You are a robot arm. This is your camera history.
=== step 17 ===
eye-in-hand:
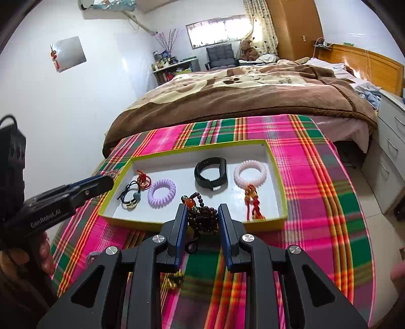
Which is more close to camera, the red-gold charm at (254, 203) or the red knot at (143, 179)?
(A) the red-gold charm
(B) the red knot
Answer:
A
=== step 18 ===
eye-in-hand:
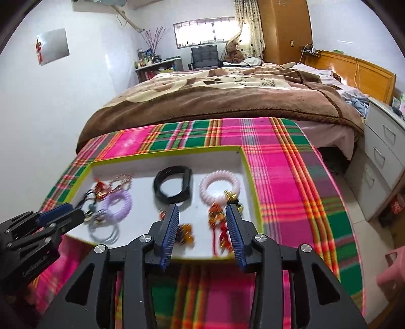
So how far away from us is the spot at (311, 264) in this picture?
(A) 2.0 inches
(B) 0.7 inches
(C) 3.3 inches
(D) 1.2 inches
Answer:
A
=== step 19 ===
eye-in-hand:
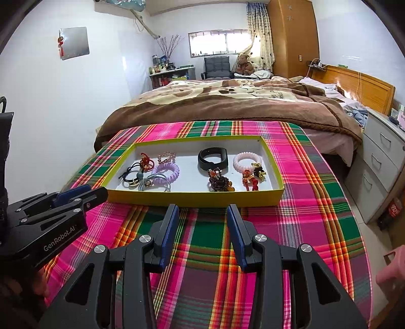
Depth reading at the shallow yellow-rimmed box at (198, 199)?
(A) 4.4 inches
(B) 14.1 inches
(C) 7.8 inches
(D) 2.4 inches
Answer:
C
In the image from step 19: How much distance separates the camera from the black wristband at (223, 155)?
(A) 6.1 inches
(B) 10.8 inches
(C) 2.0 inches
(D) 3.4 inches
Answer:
B
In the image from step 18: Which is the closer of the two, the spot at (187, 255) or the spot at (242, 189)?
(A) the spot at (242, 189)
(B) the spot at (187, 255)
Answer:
B
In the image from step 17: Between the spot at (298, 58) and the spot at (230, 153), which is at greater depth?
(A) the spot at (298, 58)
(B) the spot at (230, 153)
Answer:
A
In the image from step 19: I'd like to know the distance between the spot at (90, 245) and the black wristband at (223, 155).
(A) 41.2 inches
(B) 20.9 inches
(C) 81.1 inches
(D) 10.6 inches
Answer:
D
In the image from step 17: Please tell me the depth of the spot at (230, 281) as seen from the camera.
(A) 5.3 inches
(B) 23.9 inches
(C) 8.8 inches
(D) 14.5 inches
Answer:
A
